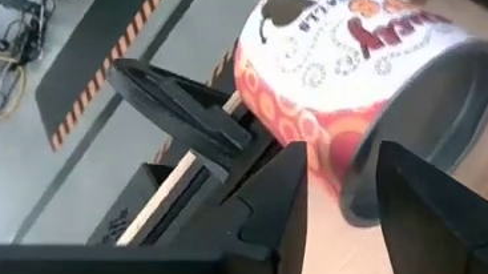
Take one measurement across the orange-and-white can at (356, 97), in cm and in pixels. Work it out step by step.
Actual span: about 8.2 cm
Endpoints: (240, 35), (464, 156)
Apparent span = sqrt((464 - 240)^2 + (156 - 35)^2) = 255 px
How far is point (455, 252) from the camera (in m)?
0.066
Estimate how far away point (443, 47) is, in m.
0.102
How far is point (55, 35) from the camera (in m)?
2.519
